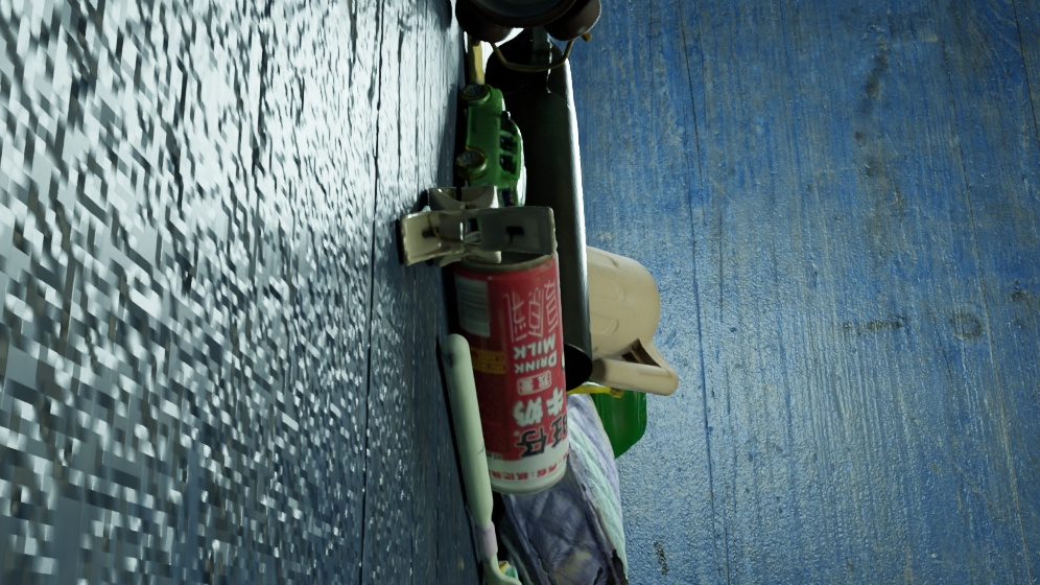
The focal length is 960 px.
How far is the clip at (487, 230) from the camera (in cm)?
39.3
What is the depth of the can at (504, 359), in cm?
49.5
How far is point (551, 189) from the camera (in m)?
0.563
